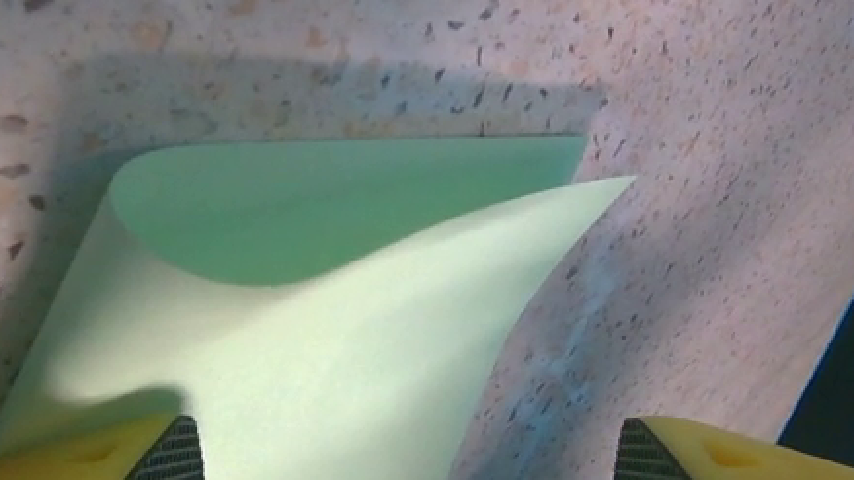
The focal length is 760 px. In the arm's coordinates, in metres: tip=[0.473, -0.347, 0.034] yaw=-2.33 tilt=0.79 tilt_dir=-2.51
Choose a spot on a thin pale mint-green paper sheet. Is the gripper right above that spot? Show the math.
Thin pale mint-green paper sheet: at (324, 295)
Spot straight below the gripper: (301, 353)
Gap right in the picture ~ 0.004 m
Gap up in the picture ~ 0.008 m
Picture right, in the arm's axes = (cos(yaw), sin(yaw)) = (cos(-2.33), sin(-2.33)) = (-0.688, -0.725)
Picture up, in the arm's axes = (-sin(yaw), cos(yaw)) = (0.725, -0.688)
Move = gap right * picture right + gap up * picture up = 0.004 * (-0.688, -0.725) + 0.008 * (0.725, -0.688) = (0.003, -0.008) m
Goal = tip + move = (0.473, -0.347) + (0.003, -0.008) = (0.476, -0.355) m
Length of the move = sqrt(0.003**2 + (-0.008)**2) = 0.009 m
Lined up (within 0.02 m)? 0.009 < 0.02, so yes
